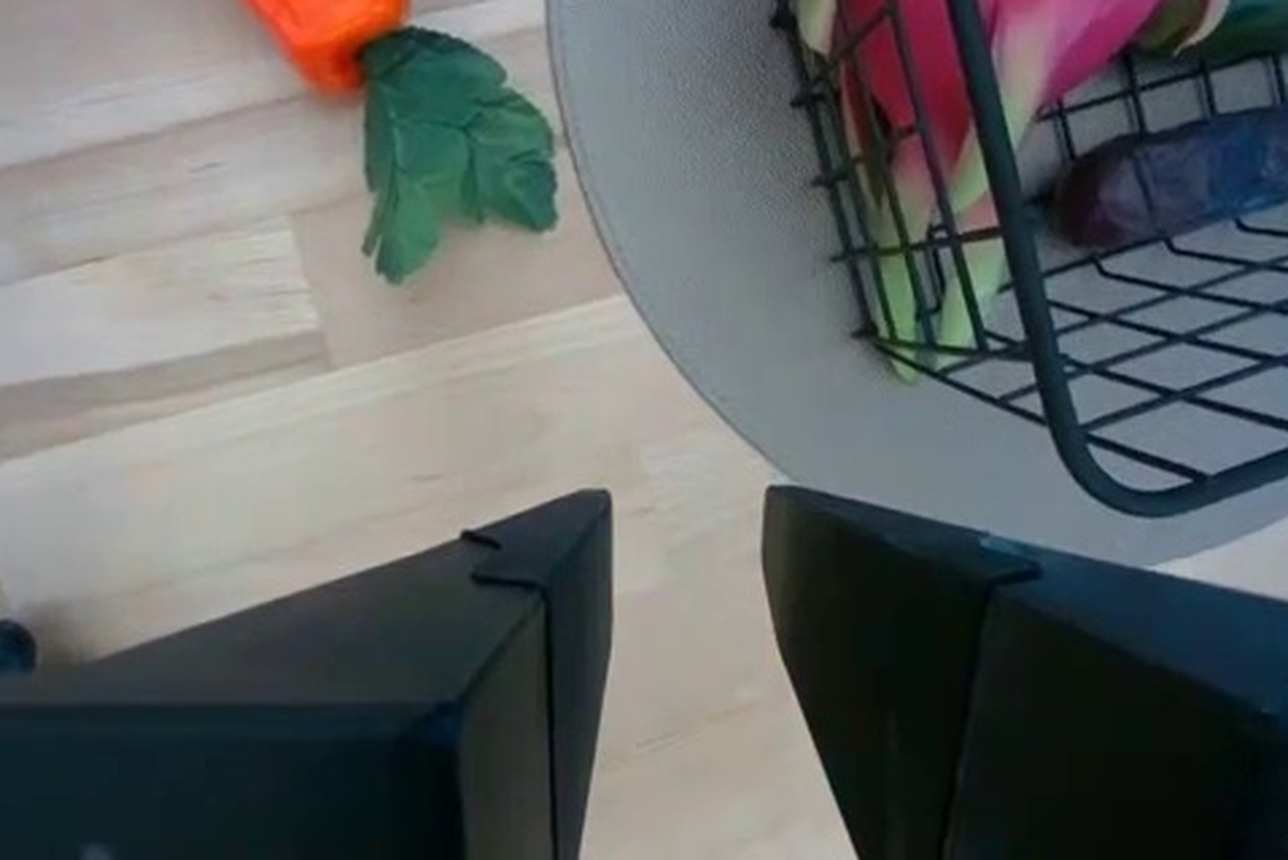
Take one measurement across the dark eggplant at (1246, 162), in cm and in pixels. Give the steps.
Actual size ≈ 3.0 cm
Opposite edges: (1235, 114), (1258, 209)
Size in pixels = √((1258 - 1235)² + (209 - 114)²) = 98 px
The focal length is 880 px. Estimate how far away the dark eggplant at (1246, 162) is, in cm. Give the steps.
Depth = focal length · actual size / size in pixels = 880 · 3.0 / 98 = 26.9 cm
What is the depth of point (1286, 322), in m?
0.312
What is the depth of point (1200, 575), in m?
0.317
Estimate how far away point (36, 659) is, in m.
0.251
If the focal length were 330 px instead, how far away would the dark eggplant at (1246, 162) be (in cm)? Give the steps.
Depth = focal length · actual size / size in pixels = 330 · 3.0 / 98 = 10.1 cm
